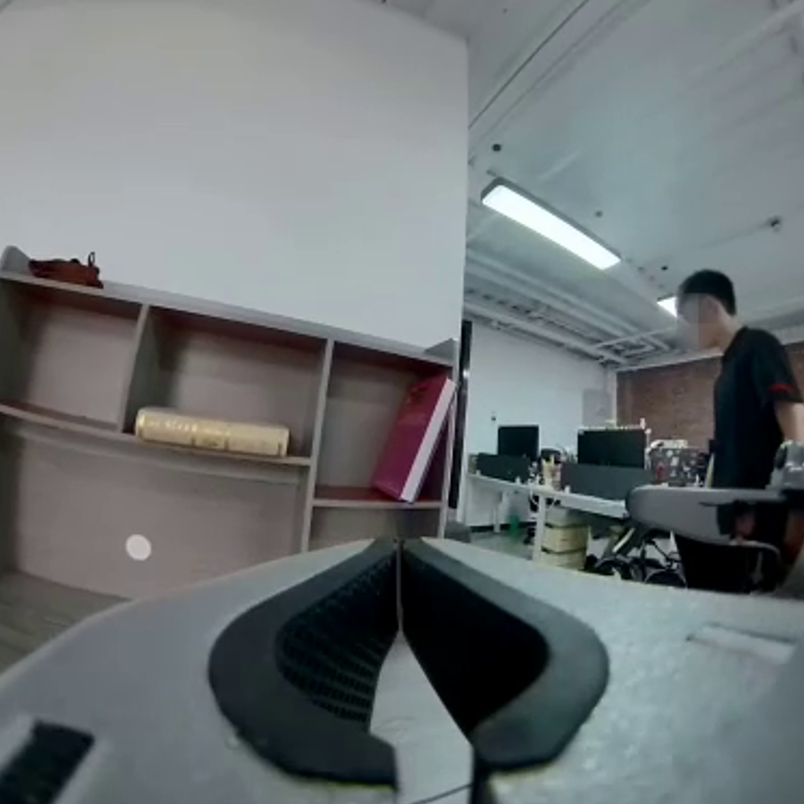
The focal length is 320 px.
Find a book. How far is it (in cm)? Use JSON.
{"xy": [414, 438], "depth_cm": 60.2}
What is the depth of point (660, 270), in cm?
268.0
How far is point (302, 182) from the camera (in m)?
0.70
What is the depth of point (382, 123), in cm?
81.7
